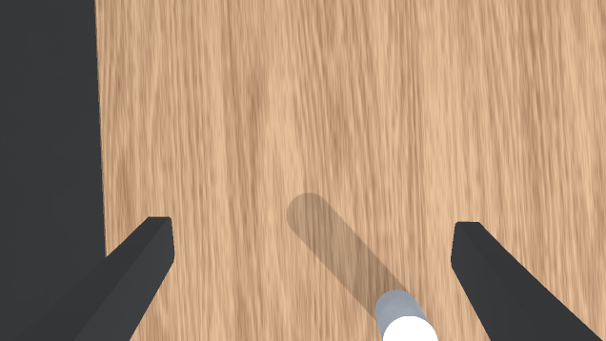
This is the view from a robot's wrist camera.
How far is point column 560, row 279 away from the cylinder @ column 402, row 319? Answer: Approximately 4.5 inches
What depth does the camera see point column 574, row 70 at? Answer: Approximately 10.5 inches
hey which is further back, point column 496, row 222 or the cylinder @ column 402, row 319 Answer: Point column 496, row 222
